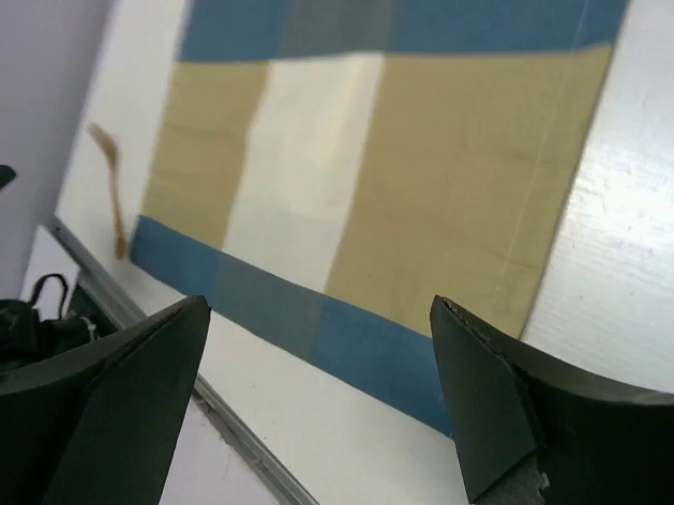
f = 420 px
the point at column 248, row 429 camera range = 391 millimeters
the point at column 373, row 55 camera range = 348 millimeters
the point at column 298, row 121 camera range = 386 millimeters
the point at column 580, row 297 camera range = 241 millimeters
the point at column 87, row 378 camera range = 78 millimeters
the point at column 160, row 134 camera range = 537 millimeters
